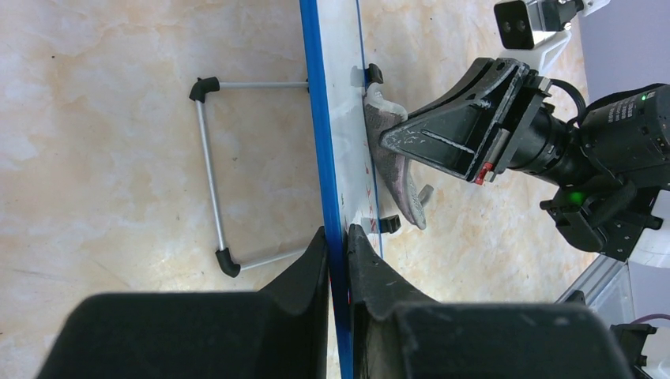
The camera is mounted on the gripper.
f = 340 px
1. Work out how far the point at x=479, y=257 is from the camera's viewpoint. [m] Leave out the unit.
0.461
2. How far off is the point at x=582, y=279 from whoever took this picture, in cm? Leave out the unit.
62.4
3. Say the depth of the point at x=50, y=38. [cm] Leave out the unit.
21.7
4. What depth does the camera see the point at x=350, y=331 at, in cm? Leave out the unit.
11.5
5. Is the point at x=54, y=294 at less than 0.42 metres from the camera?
Yes.
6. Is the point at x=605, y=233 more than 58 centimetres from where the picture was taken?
No.
